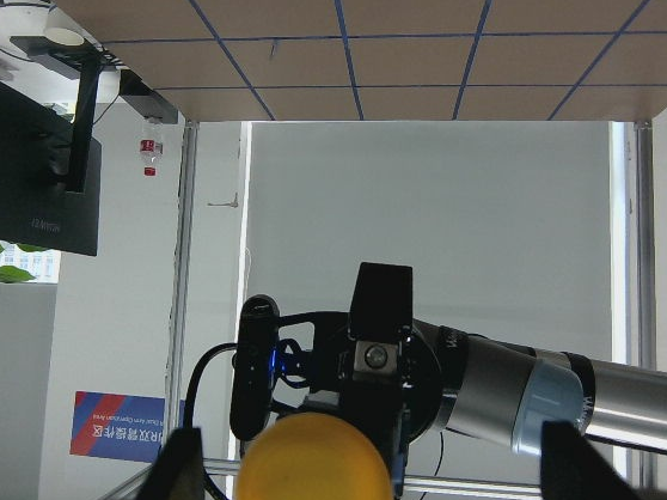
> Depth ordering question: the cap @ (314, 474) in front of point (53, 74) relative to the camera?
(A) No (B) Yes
B
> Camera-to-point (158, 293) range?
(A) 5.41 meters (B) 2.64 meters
B
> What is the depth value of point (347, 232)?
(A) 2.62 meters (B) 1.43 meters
A
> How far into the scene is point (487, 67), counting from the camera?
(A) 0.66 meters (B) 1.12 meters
B
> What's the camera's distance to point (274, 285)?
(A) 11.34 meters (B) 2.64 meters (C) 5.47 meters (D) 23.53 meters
B
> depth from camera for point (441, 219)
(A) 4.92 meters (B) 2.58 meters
B
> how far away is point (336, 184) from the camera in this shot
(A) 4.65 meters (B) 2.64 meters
B
